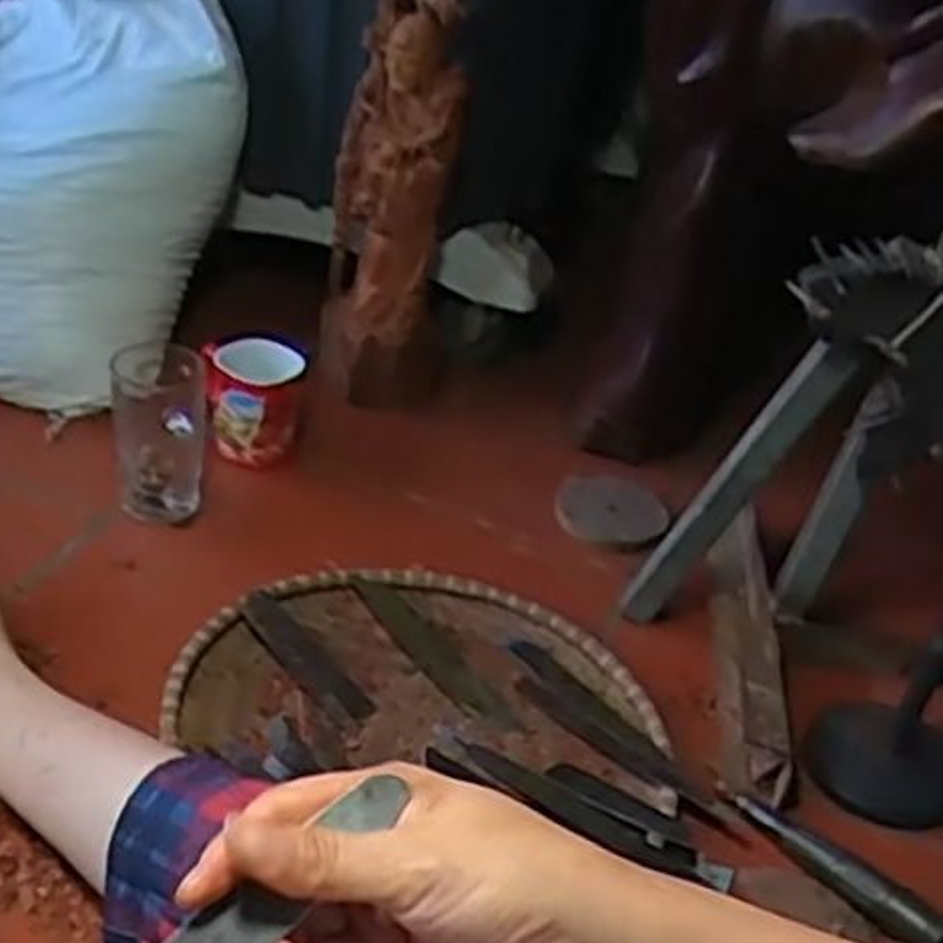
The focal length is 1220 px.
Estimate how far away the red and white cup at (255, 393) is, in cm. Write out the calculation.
Edge pixels: (255, 335), (255, 468)
True size ~ 11.9 cm
Size in the image = 468 - 335 = 133 px
Distance = focal length * true size / size in the image = 1220 * 11.9 / 133 = 109.2 cm
